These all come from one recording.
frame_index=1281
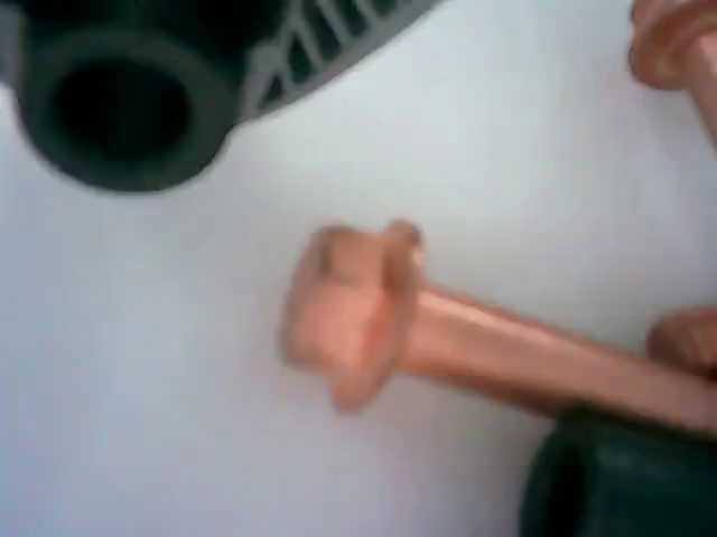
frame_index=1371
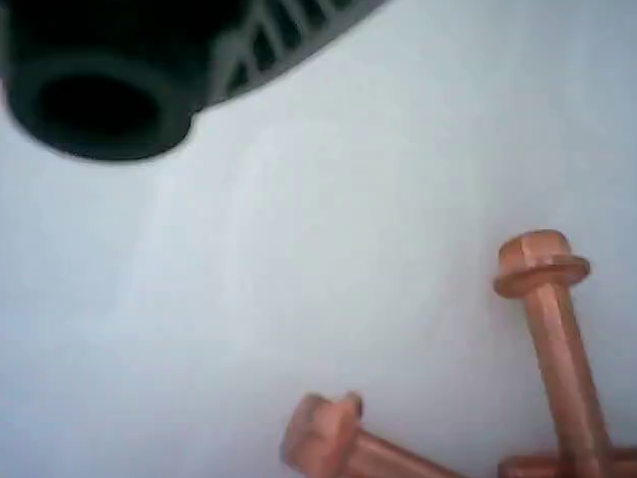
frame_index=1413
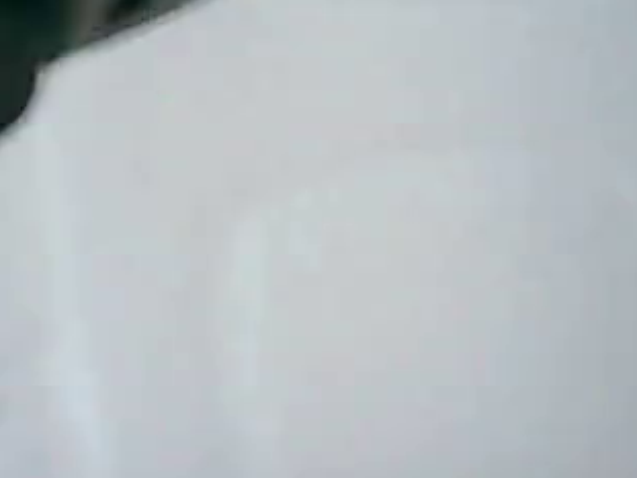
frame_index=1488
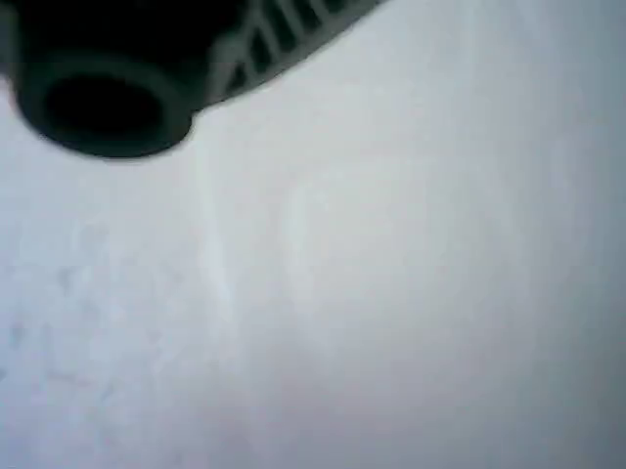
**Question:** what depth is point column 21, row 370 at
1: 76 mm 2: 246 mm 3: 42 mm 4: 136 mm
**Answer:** 2

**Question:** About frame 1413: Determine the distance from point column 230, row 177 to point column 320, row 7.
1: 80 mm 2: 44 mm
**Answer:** 2

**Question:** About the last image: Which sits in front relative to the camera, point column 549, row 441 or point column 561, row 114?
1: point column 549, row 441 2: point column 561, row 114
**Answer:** 2

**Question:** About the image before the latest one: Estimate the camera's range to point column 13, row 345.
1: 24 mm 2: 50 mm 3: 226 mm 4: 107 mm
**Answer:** 3

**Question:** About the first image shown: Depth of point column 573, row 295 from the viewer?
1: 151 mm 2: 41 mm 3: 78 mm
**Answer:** 1

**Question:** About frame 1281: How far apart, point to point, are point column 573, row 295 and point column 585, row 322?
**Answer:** 10 mm

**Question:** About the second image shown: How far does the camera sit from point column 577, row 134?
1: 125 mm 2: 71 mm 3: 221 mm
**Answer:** 3

